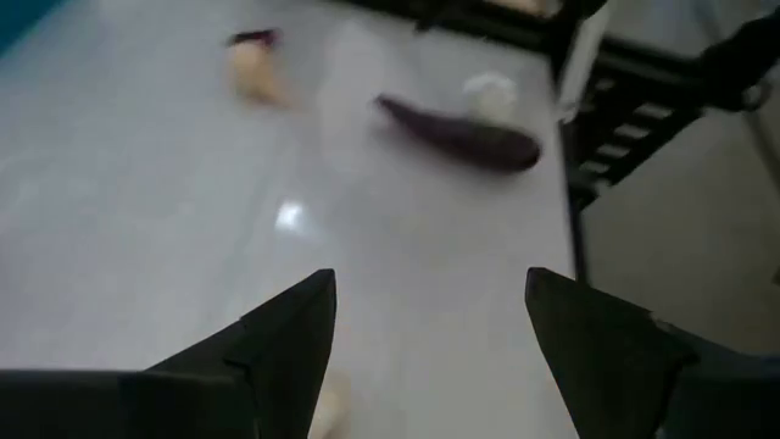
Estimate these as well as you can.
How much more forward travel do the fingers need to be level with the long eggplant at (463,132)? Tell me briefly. 27.6 cm ahead.
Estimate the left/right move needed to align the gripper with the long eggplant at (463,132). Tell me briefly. 5.4 cm to the right, roughly.
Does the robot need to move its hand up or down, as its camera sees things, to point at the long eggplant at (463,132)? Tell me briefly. Should be up.
